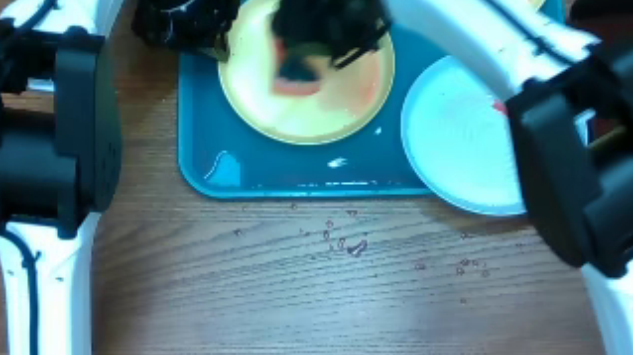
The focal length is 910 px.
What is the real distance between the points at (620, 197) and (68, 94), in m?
0.340
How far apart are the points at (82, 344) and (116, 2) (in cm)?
25.3
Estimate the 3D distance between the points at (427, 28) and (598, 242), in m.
0.196
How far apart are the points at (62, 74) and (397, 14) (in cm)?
25.8
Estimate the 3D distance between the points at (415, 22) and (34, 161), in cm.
28.6
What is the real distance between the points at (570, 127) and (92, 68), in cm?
28.5
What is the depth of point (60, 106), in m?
0.557
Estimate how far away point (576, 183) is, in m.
0.533
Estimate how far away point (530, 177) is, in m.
0.555
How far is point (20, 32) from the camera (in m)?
0.567
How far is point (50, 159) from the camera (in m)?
0.574
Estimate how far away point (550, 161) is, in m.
0.526
